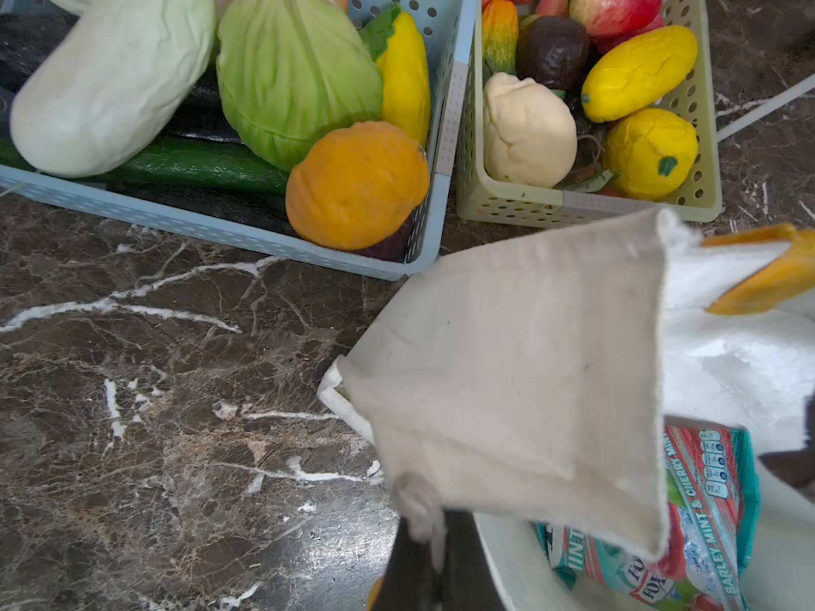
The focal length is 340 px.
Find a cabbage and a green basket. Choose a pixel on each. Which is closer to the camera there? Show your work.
Cabbage: at (300, 81), depth ≈ 18.5 cm
Green basket: at (490, 200), depth ≈ 25.8 cm
Comparison: 18.5 < 25.8
Closer to the camera: cabbage
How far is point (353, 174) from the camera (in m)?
0.180
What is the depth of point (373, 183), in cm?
18.3
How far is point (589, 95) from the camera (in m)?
0.272
